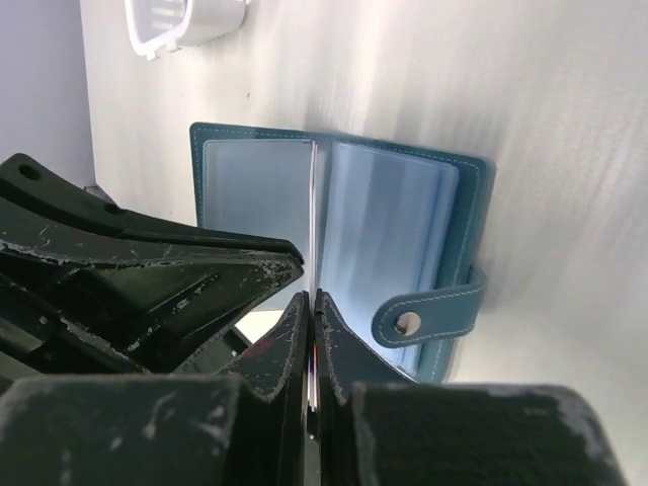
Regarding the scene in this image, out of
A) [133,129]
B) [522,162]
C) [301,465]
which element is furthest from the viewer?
[133,129]

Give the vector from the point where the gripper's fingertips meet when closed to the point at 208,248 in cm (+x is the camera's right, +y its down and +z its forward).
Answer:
(-4.3, -1.9, 1.2)

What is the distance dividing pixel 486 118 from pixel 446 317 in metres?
0.073

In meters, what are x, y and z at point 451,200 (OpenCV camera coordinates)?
(0.049, -0.017, 0.152)

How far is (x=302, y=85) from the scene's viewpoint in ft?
0.703

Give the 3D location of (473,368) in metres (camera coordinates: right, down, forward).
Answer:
(0.062, 0.051, 0.165)

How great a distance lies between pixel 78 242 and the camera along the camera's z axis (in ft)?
0.464

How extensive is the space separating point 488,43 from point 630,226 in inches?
3.01

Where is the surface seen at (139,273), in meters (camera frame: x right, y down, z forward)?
(-0.072, 0.011, 0.154)

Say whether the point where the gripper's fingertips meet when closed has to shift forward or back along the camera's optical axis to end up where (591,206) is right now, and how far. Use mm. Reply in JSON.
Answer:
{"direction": "back", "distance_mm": 26}

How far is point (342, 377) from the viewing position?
74 mm

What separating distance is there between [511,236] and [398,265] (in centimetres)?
4.9

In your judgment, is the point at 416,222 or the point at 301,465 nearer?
the point at 301,465

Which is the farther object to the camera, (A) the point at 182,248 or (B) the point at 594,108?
(A) the point at 182,248

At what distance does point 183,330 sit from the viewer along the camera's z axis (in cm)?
17.2

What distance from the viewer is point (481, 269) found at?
0.154 metres

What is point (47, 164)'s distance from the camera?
1.996ft

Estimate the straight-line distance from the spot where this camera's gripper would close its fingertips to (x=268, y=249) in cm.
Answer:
3.5

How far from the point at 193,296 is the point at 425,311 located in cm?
9.4

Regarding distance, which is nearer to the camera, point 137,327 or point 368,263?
point 137,327

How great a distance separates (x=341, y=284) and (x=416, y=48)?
0.113 metres

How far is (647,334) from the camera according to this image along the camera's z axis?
0.387 feet

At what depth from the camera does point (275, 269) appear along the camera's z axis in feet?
0.556

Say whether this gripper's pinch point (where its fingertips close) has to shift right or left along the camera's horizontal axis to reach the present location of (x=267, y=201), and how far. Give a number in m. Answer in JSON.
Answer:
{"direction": "left", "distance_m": 0.022}

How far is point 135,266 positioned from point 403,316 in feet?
0.324

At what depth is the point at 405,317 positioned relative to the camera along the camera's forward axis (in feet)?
0.453

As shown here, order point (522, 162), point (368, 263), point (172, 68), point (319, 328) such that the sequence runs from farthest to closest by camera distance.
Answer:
point (172, 68) > point (368, 263) > point (522, 162) > point (319, 328)
